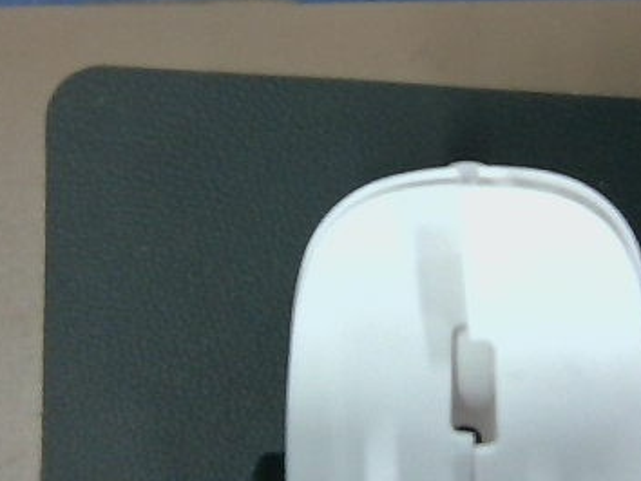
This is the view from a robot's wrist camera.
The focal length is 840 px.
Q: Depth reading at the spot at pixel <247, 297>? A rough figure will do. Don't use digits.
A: eighteen centimetres
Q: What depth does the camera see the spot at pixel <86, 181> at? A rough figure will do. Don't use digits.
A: eighteen centimetres
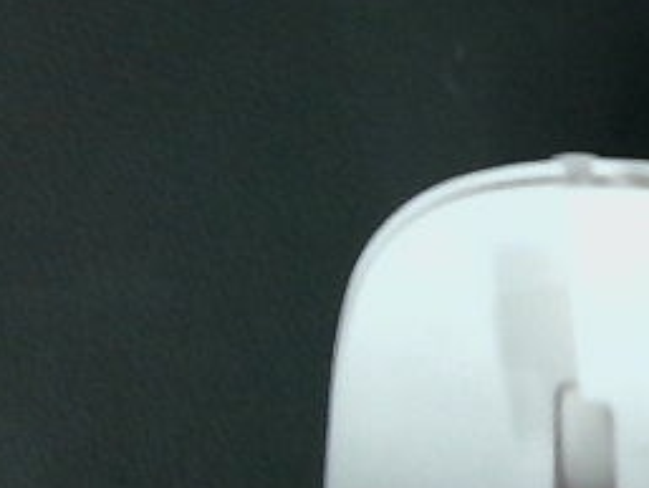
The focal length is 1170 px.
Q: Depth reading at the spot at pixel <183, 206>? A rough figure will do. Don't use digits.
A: twenty centimetres
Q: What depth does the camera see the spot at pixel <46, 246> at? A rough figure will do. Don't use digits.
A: twenty centimetres
